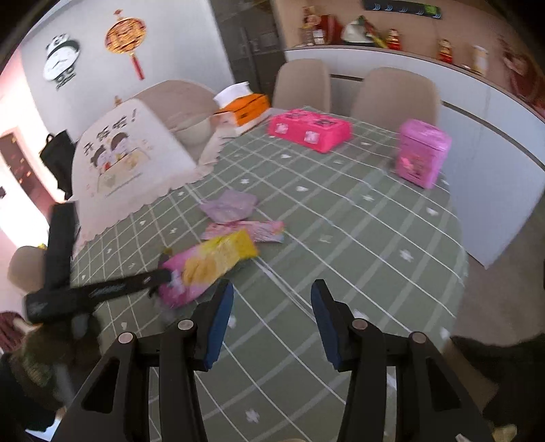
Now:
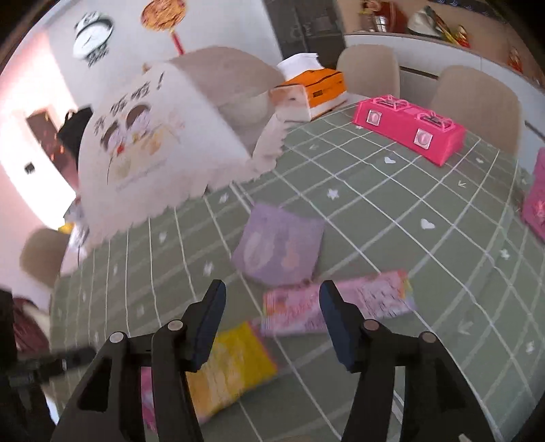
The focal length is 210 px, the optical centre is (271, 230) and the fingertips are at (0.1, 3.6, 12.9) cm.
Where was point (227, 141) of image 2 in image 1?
[181, 157]
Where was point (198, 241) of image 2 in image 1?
[167, 218]
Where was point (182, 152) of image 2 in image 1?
[152, 166]
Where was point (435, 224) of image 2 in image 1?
[308, 188]
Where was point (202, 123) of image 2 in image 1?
[164, 146]
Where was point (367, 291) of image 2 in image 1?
[254, 227]
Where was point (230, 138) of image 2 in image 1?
[183, 155]
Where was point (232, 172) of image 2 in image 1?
[185, 177]
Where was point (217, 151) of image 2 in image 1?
[175, 164]
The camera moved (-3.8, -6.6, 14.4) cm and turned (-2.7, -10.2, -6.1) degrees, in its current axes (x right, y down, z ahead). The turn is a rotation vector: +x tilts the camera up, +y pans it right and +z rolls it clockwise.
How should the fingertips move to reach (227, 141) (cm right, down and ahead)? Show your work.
Same point in image 1: (181, 157)
Lens distortion: too large to triangulate
Depth ≈ 27.6 cm
Right of the camera ≈ -6.3 cm
Down from the camera ≈ -12.8 cm
From the fingertips = (right, down, depth) - fingertips = (-6.3, -12.8, 27.6) - (0.1, 3.6, 12.9) = (-6.4, -16.4, 14.7) cm
If I closed now, would that point be between the fingertips? no
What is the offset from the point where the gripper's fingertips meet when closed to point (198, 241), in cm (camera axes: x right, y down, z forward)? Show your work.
Same point in image 1: (167, 218)
Lens distortion: too large to triangulate
Depth ≈ 22.7 cm
Right of the camera ≈ -8.2 cm
Down from the camera ≈ 1.2 cm
From the fingertips = (right, down, depth) - fingertips = (-8.2, 1.2, 22.7) - (0.1, 3.6, 12.9) = (-8.3, -2.4, 9.8) cm
If I closed now, would that point be between the fingertips? no
